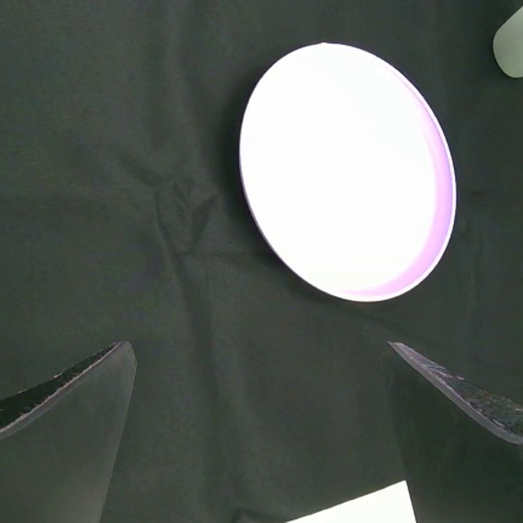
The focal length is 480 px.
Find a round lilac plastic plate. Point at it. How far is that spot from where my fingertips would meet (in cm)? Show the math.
Where the fingertips would meet: pixel (255, 353), depth ≈ 14.9 cm
Round lilac plastic plate: pixel (346, 163), depth ≈ 38.1 cm
Ahead = object depth − fingertip depth = 38.1 − 14.9 = 23.2 cm
Right of the fingertips ≈ 7.1 cm
Down from the fingertips ≈ -12.6 cm
Total distance = √(ahead² + right² + down²) = √(23.2² + 7.1² + (-12.6)²) = 27.3 cm
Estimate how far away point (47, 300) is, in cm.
28.3
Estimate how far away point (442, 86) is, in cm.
44.3
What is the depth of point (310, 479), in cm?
34.8
